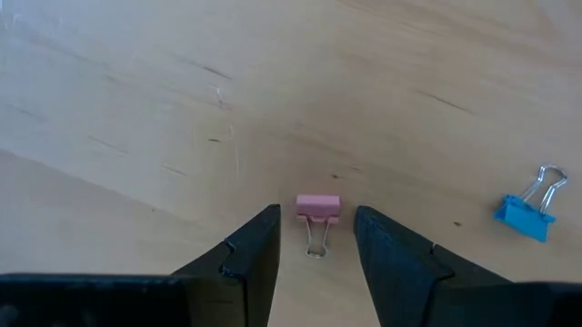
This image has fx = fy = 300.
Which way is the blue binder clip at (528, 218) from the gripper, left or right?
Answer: right
